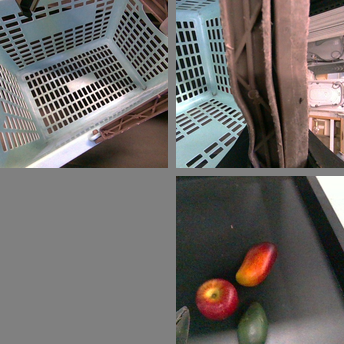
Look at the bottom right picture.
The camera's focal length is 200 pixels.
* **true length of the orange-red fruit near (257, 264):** 11.1 cm
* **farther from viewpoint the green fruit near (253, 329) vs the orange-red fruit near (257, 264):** The orange-red fruit
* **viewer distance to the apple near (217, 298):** 35.5 cm
